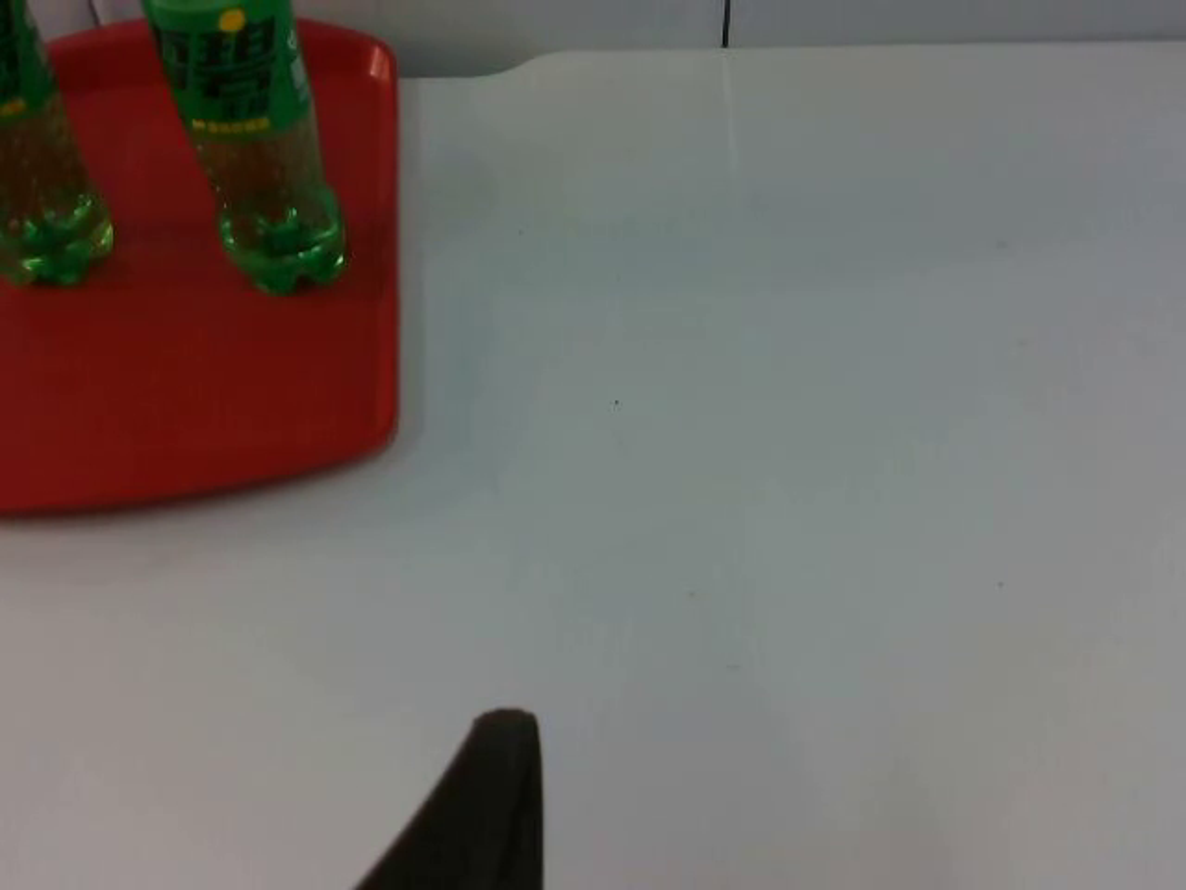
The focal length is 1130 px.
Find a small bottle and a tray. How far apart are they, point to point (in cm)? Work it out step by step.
Small bottle: at (232, 60), depth ≈ 47.7 cm
Tray: at (158, 381), depth ≈ 53.9 cm
Gap across the image ≈ 14.0 cm
Depth gap = 53.9 - 47.7 = 6.2 cm
Total distance = sqrt(gap across the image^2 + depth gap^2) = sqrt(14.0^2 + 6.2^2) = 15.3 cm
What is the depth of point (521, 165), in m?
0.650
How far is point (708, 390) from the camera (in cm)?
53.2
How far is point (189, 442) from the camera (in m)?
0.513
